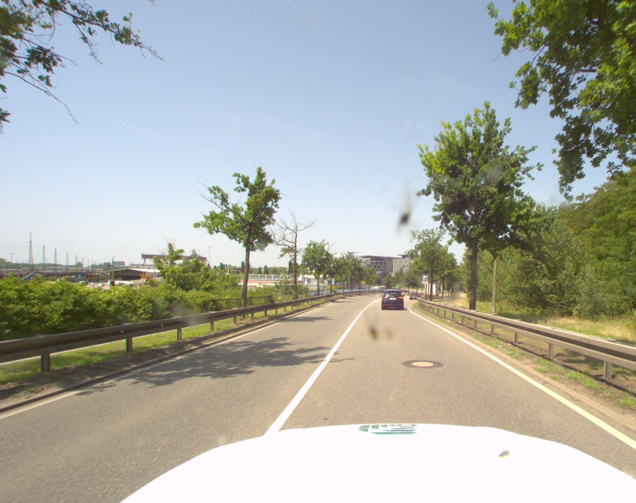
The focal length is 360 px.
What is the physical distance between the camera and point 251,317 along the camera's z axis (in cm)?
1803

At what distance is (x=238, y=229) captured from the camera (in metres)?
17.8

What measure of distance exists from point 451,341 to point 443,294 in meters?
53.8

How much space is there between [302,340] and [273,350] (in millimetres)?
1792

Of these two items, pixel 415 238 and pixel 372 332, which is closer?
pixel 372 332

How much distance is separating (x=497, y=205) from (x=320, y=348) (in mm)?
9777

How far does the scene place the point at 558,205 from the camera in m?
53.1

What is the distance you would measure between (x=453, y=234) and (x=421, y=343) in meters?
8.19

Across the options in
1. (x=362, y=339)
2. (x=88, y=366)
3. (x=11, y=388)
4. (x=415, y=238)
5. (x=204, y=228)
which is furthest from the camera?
(x=415, y=238)

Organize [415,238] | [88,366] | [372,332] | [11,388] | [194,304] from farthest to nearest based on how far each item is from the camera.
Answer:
[415,238] > [194,304] > [372,332] > [88,366] > [11,388]

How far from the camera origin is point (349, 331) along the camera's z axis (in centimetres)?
1307

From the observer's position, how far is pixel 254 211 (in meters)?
16.9

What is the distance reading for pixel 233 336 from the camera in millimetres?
12232

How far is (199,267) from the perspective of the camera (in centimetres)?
2512

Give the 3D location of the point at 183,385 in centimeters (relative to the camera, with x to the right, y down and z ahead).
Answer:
(-214, 217, 618)

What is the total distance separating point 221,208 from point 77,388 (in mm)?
11369

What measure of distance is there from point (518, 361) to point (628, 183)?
4121mm

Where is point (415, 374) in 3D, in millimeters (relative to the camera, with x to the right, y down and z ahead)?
(1746, 2167, 6076)

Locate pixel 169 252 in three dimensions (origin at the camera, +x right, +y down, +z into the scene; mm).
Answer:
(-8874, 218, 24255)

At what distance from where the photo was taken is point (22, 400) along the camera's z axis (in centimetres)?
561

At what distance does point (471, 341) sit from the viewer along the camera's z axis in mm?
9737

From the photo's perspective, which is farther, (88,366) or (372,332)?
(372,332)

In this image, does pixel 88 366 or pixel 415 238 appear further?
pixel 415 238
